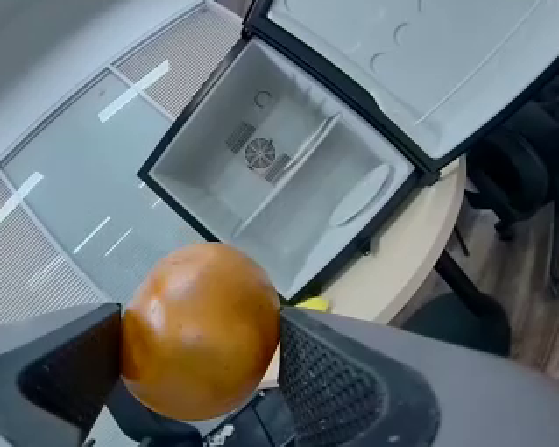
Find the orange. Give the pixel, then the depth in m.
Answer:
(200,330), 0.077 m

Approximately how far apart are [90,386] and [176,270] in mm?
46

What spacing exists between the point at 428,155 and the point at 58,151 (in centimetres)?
190.1

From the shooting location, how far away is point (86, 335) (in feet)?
0.192

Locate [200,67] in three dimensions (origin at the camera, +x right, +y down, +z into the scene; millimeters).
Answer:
(-536, -1160, 1689)

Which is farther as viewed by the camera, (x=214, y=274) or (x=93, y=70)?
(x=93, y=70)

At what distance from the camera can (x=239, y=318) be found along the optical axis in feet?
0.275

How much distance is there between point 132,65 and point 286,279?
6.225ft

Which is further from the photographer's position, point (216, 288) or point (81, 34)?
point (81, 34)

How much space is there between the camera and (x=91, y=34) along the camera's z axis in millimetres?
1420

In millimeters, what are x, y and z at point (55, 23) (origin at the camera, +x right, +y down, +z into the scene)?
(-1813, -1703, 1303)

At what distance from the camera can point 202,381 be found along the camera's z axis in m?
0.078

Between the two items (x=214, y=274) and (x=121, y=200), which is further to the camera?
(x=121, y=200)

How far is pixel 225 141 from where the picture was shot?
2.267 feet

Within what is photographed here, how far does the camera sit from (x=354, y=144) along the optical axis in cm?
62.7

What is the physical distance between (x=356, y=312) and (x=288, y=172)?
0.304 meters

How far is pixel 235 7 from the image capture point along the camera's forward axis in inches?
82.49

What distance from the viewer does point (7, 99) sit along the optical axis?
1.138m
